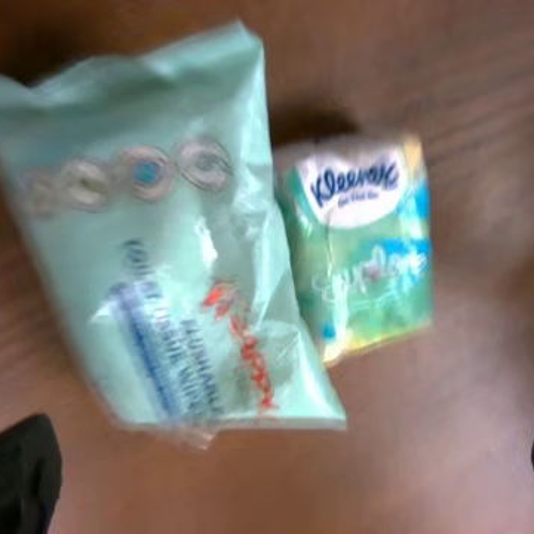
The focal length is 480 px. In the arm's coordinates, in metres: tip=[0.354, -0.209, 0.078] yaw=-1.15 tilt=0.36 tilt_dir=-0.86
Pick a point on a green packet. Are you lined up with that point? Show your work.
Green packet: at (128, 143)
Going straight down, the gripper lands at: (236, 323)
Offset right in the picture: about -0.025 m
Offset up in the picture: about 0.053 m
Picture right, in the arm's axes = (cos(yaw), sin(yaw)) = (cos(-1.15), sin(-1.15)) = (0.408, -0.913)
Picture up, in the arm's axes = (-sin(yaw), cos(yaw)) = (0.913, 0.408)
Move = offset right * picture right + offset up * picture up = -0.025 * (0.408, -0.913) + 0.053 * (0.913, 0.408) = (0.038, 0.044) m
Target = tip + move = (0.354, -0.209) + (0.038, 0.044) = (0.392, -0.165) m
Distance to move = sqrt(0.038^2 + 0.044^2) = 0.058 m
Lined up (within 0.02 m)? 0.058 >= 0.02, so no
